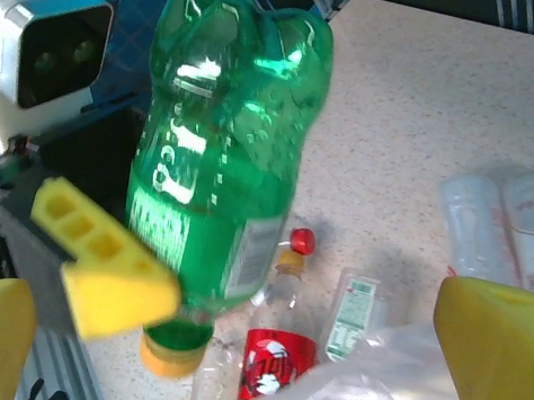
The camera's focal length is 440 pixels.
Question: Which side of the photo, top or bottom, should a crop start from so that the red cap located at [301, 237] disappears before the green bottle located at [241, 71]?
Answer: bottom

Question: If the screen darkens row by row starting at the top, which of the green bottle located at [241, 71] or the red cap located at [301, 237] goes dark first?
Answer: the green bottle

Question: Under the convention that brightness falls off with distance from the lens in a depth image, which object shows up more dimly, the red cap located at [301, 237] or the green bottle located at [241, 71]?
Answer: the red cap

